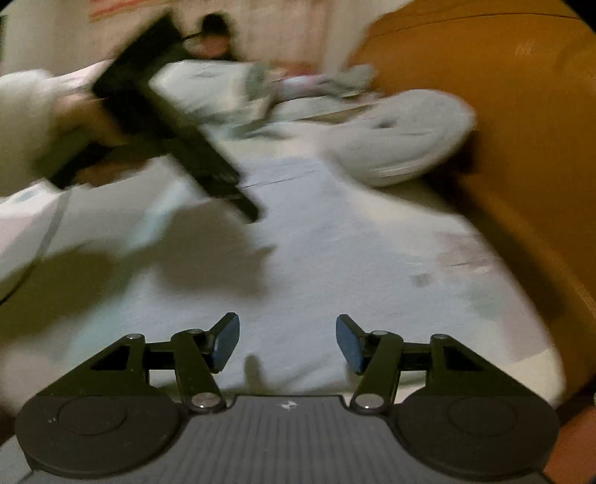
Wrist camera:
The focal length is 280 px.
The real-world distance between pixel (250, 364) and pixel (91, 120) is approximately 0.22 m.
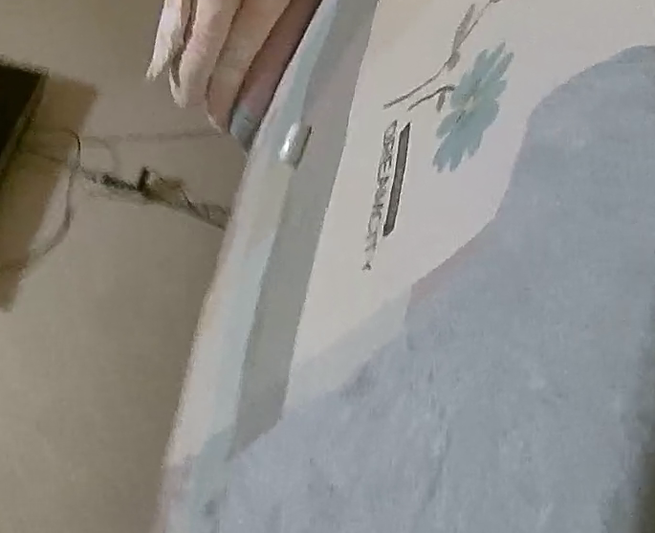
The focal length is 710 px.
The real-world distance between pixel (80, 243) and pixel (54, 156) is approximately 0.31 m.
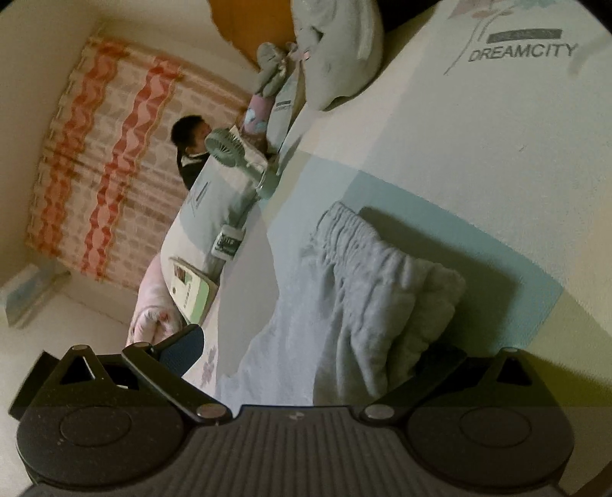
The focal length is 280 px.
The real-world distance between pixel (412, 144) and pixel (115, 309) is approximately 3.32 m.
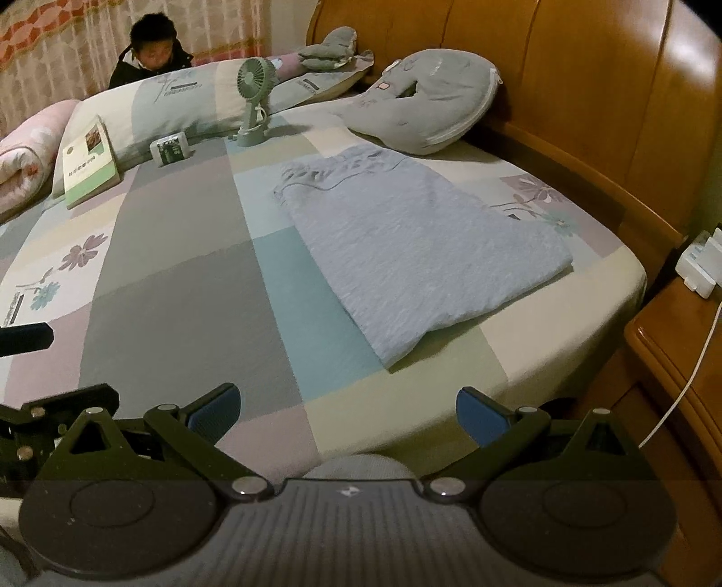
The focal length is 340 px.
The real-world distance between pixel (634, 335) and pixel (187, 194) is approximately 0.68 m.
